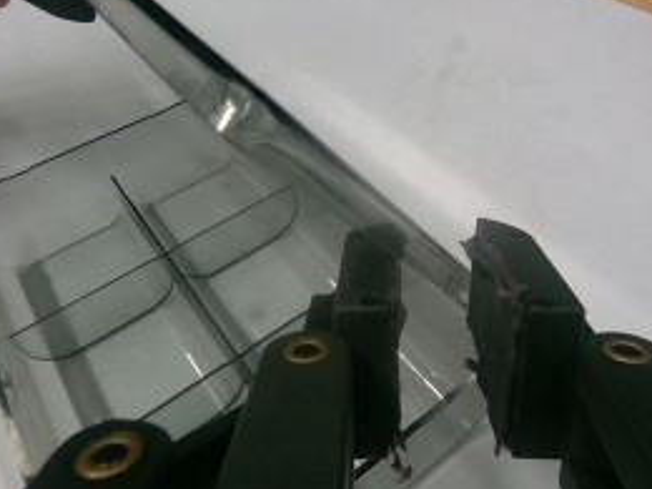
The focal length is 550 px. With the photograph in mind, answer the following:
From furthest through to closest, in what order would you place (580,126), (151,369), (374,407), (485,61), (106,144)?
(485,61)
(580,126)
(106,144)
(151,369)
(374,407)

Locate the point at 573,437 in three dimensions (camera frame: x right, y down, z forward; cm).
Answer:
(3.5, 2.7, 7.4)

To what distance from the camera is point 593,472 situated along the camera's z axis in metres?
0.07

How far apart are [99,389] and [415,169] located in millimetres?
168

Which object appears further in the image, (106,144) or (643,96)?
(643,96)

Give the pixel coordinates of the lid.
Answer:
(264,141)

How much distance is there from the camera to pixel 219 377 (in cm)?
20.6

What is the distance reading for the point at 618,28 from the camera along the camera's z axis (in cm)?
33.8

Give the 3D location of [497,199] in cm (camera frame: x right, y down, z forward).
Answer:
(8.1, -2.1, 25.0)

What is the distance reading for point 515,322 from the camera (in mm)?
76

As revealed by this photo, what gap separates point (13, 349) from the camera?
0.21 m

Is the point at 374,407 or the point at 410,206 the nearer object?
the point at 374,407

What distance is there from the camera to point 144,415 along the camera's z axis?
0.20 metres

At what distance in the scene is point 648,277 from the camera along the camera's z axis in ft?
0.69

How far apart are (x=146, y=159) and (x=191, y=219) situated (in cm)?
5.8

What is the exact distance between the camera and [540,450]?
0.08 metres

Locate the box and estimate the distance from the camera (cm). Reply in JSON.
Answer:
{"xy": [136, 282], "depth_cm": 23.8}

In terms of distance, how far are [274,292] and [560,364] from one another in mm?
164

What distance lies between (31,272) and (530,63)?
0.29 metres
